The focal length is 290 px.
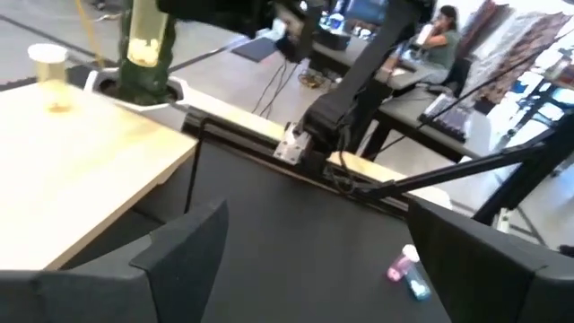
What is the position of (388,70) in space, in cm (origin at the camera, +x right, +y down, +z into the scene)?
(34.6, -32.7, 100.6)

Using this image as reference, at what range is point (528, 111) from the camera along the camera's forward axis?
13.686 ft

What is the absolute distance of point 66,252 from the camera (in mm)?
194

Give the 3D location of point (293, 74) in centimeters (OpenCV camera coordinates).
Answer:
(6.0, -121.4, 390.2)

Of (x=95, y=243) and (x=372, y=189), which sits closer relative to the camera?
(x=95, y=243)

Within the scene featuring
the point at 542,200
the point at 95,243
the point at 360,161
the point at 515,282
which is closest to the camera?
the point at 515,282

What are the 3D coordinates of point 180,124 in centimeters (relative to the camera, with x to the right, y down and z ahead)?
(-16.0, -5.9, 42.6)

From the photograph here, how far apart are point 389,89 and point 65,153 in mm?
865

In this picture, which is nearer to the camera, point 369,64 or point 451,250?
point 451,250

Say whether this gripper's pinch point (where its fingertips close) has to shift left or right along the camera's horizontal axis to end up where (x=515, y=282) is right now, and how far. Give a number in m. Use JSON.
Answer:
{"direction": "right", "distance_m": 0.037}

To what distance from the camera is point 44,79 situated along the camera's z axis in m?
0.287

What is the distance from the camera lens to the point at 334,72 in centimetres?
101.0

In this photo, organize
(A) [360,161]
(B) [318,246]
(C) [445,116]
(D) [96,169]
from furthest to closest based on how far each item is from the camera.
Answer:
1. (C) [445,116]
2. (A) [360,161]
3. (B) [318,246]
4. (D) [96,169]

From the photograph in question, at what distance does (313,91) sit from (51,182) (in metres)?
3.540

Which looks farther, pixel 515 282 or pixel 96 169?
pixel 96 169

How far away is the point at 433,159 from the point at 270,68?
2.256 metres

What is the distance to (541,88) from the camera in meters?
4.081

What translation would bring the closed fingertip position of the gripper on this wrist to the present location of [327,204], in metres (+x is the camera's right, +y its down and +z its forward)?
(0.064, 0.057, 0.448)

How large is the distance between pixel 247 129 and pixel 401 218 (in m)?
0.385

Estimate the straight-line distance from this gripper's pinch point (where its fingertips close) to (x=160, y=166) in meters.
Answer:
0.224

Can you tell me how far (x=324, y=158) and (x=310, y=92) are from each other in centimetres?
308.8

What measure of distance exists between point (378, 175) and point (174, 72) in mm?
2685

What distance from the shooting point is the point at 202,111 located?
2.191 ft

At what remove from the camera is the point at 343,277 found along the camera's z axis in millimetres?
430

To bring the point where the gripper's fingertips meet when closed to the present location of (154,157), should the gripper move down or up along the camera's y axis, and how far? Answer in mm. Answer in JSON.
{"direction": "up", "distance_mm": 26}

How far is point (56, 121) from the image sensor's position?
29.0cm

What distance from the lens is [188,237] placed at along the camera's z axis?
0.076m
